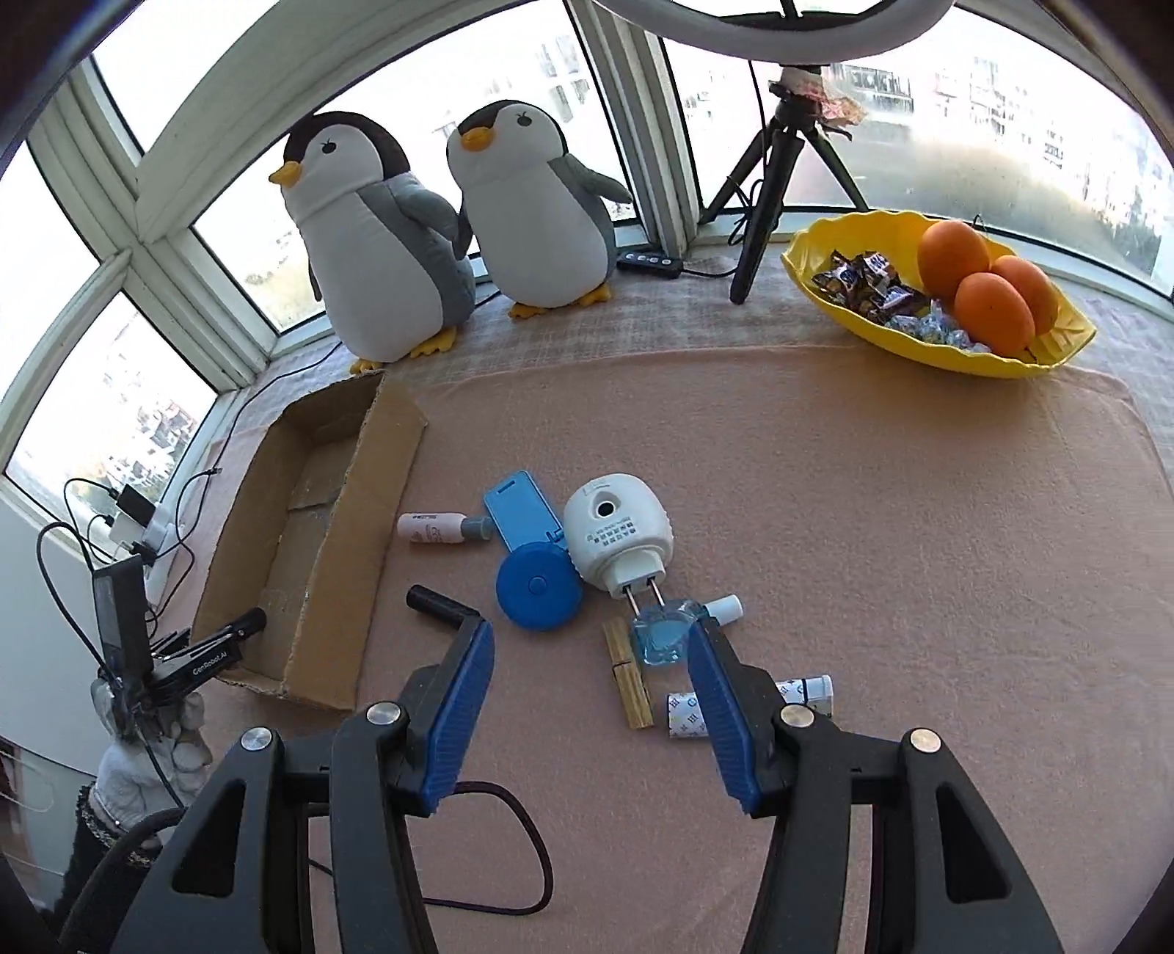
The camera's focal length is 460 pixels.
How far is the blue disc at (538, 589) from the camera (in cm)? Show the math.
True size ~ 4.9 cm
Endpoints: (518, 548), (557, 626)
Size in the image = sqrt((557 - 518)**2 + (626 - 548)**2) = 87 px
Distance from the camera = focal length * true size / size in the image = 460 * 4.9 / 87 = 25.9 cm
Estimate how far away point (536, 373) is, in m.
0.365
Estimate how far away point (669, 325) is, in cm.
35.3
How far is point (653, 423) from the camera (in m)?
0.304
